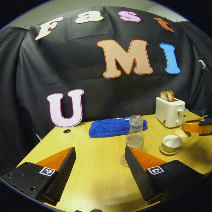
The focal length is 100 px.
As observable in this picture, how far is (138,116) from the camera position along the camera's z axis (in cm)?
25.4

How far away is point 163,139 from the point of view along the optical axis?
286 millimetres

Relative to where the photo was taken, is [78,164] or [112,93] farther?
[112,93]

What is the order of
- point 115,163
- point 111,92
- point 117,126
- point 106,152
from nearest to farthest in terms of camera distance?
point 115,163 → point 106,152 → point 117,126 → point 111,92

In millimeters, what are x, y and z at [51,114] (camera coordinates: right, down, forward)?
(-396, 71, 597)

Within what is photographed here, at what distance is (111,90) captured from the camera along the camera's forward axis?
607mm

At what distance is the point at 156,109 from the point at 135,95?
19.1 centimetres

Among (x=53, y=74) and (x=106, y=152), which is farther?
(x=53, y=74)

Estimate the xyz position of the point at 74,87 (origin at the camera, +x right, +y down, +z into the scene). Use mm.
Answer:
(-209, -141, 596)

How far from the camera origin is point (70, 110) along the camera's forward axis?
0.650 meters

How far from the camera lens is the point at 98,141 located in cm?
43.7

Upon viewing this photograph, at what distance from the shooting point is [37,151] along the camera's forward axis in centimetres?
33.2

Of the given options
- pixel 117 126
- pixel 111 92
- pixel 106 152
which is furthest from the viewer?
pixel 111 92

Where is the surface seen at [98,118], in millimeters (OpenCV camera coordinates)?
(-55, 101, 693)

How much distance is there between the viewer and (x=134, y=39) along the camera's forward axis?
45.1 centimetres

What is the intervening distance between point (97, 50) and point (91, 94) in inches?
13.23

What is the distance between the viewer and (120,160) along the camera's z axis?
283mm

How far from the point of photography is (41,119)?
0.608 meters

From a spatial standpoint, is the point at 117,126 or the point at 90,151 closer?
the point at 90,151

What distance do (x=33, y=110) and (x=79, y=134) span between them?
0.422 metres

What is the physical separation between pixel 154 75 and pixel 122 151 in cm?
56.4

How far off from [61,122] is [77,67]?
1.458 feet

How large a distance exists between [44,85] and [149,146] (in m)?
0.754
